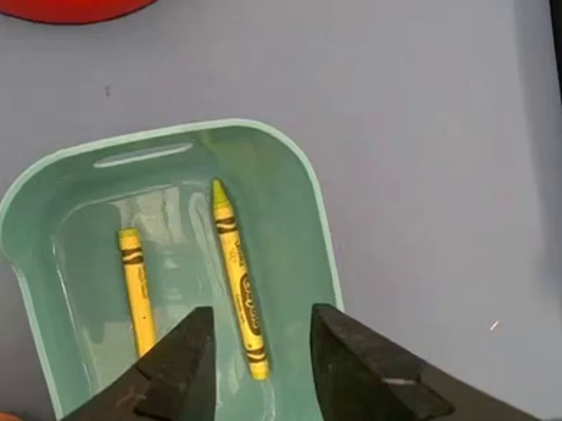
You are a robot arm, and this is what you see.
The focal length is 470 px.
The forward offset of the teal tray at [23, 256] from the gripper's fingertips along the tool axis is 4.6 centimetres.
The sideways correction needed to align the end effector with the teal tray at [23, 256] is 7.3 centimetres to the left.
